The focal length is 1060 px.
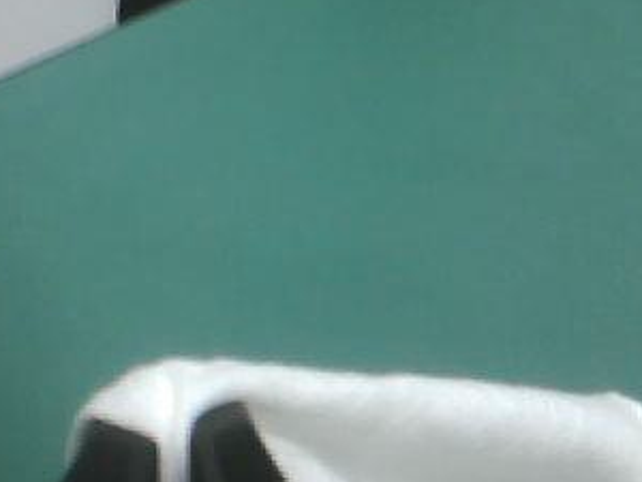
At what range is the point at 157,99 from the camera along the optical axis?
1.740 feet

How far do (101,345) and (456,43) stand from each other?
241 mm

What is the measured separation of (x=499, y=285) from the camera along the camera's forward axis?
1.599 feet

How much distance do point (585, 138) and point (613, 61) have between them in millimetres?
51

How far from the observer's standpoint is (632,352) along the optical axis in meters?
0.475

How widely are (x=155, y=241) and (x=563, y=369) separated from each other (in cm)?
18.7

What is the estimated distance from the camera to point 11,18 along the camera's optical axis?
156.5cm

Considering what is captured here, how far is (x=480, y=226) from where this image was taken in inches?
19.76

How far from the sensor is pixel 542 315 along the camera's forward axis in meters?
0.481

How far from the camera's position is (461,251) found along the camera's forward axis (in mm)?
495

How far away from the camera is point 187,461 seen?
4.19 inches

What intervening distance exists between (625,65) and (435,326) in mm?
178

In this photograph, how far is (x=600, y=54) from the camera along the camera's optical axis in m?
0.555

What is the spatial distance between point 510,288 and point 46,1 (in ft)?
4.164

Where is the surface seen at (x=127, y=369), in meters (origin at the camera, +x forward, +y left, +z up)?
(0.456, 0.084, -0.056)

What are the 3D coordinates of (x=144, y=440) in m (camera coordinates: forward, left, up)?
(0.103, 0.017, -0.019)

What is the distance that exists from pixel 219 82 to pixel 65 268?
12.9 cm

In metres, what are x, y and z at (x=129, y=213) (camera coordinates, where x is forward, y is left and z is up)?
(0.496, 0.091, 0.013)
